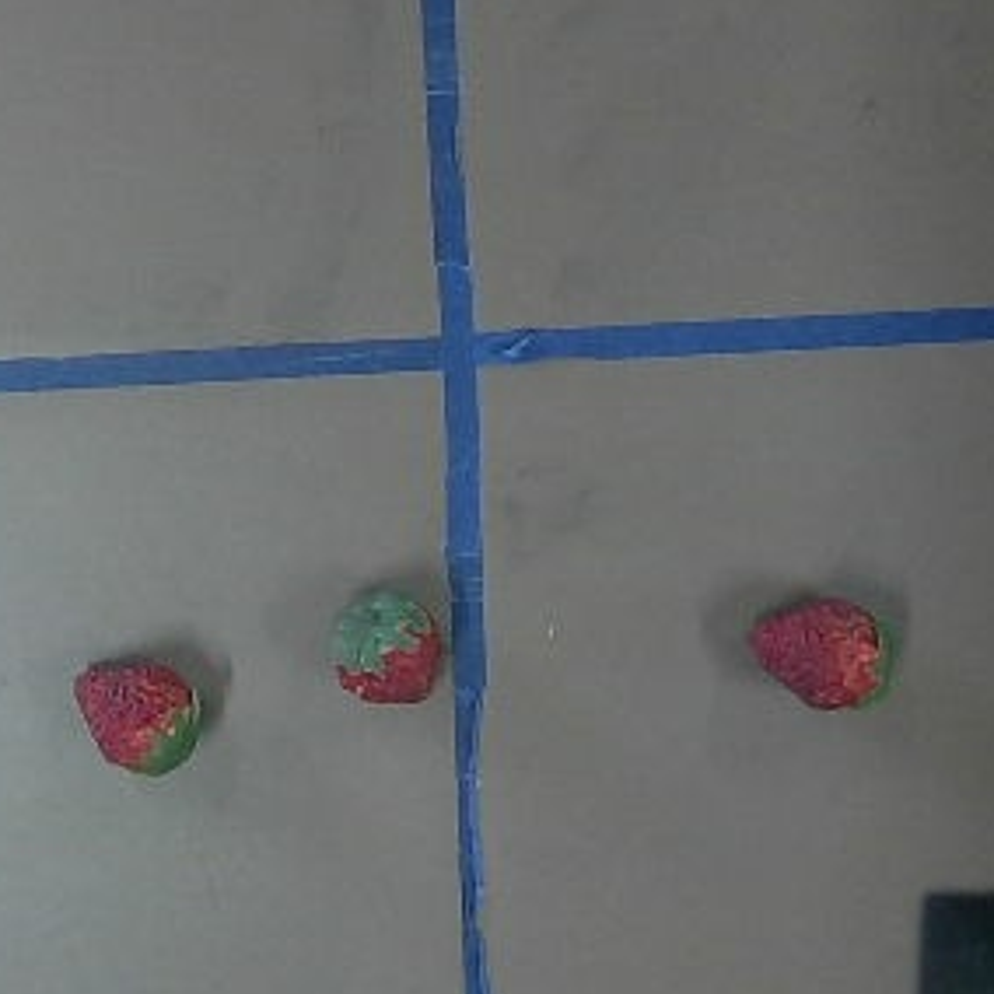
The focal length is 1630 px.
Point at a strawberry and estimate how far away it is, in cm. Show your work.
Pixel: (383, 631)
Opposite edges: (334, 645), (442, 645)
Apparent span = 442 − 334 = 108 px
Physical span ≈ 3.1 cm
Distance = focal length × physical span / apparent span = 1630 × 3.1 / 108 = 46.8 cm
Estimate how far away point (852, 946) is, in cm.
49.1
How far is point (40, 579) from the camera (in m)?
0.489
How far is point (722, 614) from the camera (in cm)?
48.7
